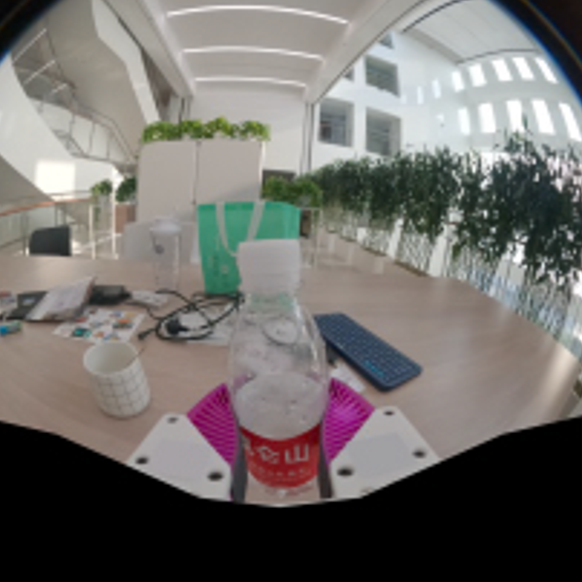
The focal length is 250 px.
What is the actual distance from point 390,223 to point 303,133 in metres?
4.046

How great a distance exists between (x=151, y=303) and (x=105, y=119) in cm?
574.6

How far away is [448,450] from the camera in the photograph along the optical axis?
233mm

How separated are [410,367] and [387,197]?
3307 millimetres

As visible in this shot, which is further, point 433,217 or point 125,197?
point 125,197

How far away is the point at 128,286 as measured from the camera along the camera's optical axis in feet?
2.147

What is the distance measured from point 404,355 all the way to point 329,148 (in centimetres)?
619.8

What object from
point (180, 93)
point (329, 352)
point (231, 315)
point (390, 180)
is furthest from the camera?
point (180, 93)

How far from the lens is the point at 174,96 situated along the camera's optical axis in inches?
188.04

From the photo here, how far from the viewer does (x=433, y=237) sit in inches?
97.45

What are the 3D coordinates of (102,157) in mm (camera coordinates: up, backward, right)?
(2855, -3655, -4079)

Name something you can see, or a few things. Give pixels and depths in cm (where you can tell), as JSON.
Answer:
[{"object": "dark blue keyboard", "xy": [367, 350], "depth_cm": 47.5}, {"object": "smooth wooden table", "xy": [448, 318], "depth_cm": 68.3}, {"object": "white ceramic cup", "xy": [116, 378], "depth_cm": 22.5}, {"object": "clear plastic bottle", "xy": [278, 390]}]

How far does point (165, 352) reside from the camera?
400 mm

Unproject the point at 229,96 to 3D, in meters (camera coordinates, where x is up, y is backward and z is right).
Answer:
(5.122, -5.011, -1.594)

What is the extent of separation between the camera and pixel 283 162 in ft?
19.088

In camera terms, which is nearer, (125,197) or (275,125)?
(125,197)

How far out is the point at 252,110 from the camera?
524.1 centimetres

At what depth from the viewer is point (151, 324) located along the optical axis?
480 mm
